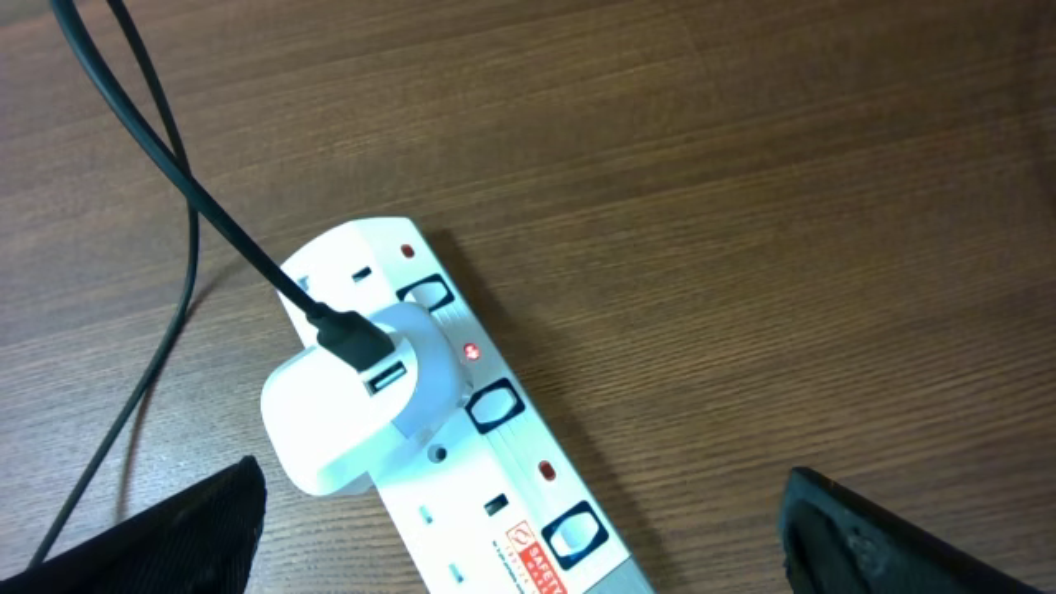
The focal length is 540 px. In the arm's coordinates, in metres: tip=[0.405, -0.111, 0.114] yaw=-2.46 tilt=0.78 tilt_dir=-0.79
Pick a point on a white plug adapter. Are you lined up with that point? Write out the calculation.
White plug adapter: pixel (350, 421)
Where the gripper would land if lowered straight down: (549, 492)
Error right in the image ≈ -0.063 m
Error up in the image ≈ 0.021 m
Image right, in the arm's axes = (cos(yaw), sin(yaw)) = (cos(-2.46), sin(-2.46)) = (-0.777, -0.630)
Image up, in the arm's axes = (-sin(yaw), cos(yaw)) = (0.630, -0.777)
Move = error right × image right + error up × image up = -0.063 × (-0.777, -0.630) + 0.021 × (0.630, -0.777) = (0.062, 0.023) m
New position = tip + move = (0.405, -0.111) + (0.062, 0.023) = (0.467, -0.088) m
Length of the move = √(0.062² + 0.023²) = 0.066 m
Lined up (within 0.02 m)? 0.066 ≥ 0.02, so no
